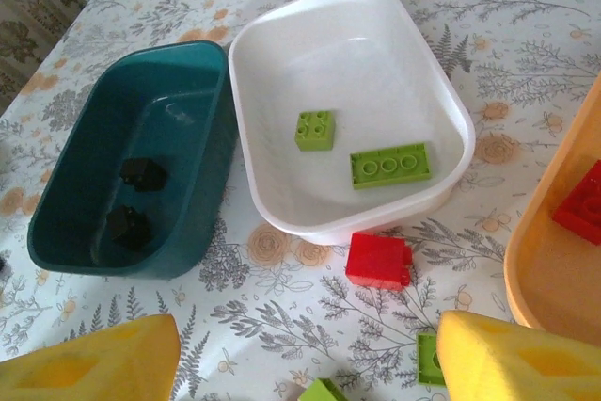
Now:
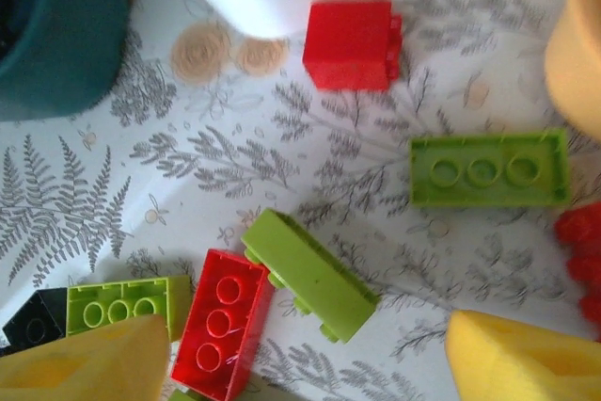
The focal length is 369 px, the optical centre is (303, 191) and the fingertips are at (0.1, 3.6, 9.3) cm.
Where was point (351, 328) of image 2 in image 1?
out of view
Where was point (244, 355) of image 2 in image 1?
out of view
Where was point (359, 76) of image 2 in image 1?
[382, 280]
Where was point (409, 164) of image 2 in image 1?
[417, 349]
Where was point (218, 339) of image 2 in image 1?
out of view
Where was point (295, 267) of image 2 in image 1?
out of view
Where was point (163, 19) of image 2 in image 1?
[243, 214]
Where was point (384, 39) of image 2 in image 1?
[399, 260]
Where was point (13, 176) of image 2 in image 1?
[116, 319]
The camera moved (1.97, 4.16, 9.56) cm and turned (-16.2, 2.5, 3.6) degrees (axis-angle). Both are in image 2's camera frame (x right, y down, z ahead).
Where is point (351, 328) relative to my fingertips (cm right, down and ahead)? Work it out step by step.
Match in image 1: out of view, so can't triangulate
Depth by eye ≈ 14.6 cm
Right of the camera = (x - centre x) · depth / focal length = (351 - 303) · 14.6 / 369 = 1.9 cm
Down from the camera = (y - centre y) · depth / focal length = (328 - 191) · 14.6 / 369 = 5.4 cm
Offset = (right, down, depth) - fingertips = (1.9, 5.4, 14.6) - (0.1, 3.6, 9.3) = (1.8, 1.8, 5.3) cm
If I closed now, would that point be between the fingertips? no
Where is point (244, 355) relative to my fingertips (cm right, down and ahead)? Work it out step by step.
Match in image 1: out of view, so can't triangulate
Depth by eye ≈ 16.9 cm
Right of the camera = (x - centre x) · depth / focal length = (244 - 303) · 16.9 / 369 = -2.7 cm
Down from the camera = (y - centre y) · depth / focal length = (355 - 191) · 16.9 / 369 = 7.5 cm
Offset = (right, down, depth) - fingertips = (-2.7, 7.5, 16.9) - (0.1, 3.6, 9.3) = (-2.8, 3.9, 7.6) cm
If I closed now, would that point be between the fingertips? no
